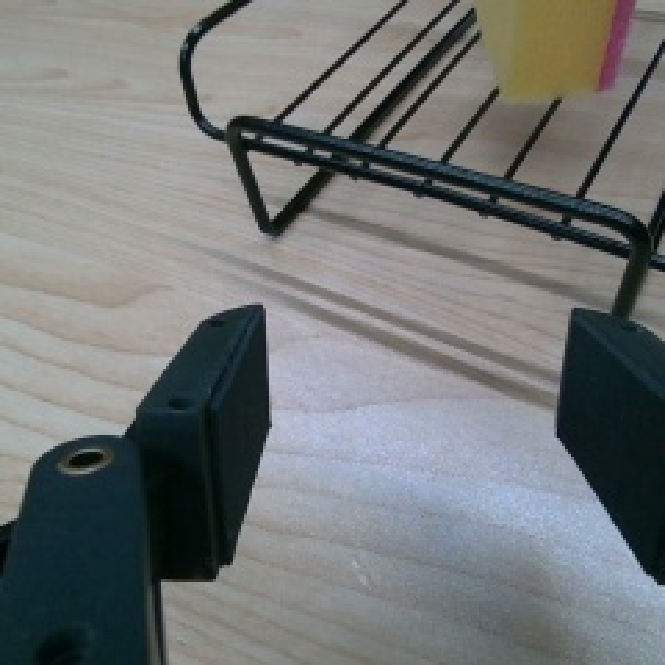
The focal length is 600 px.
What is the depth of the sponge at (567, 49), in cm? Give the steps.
Physical size ≈ 3.5 cm
Edge pixels: (489, 49), (622, 49)
Apparent size = 622 - 489 = 133 px
Distance = focal length · physical size / apparent size = 600 · 3.5 / 133 = 15.8 cm
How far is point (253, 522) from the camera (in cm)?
13.7
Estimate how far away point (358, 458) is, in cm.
14.3
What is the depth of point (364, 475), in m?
0.140
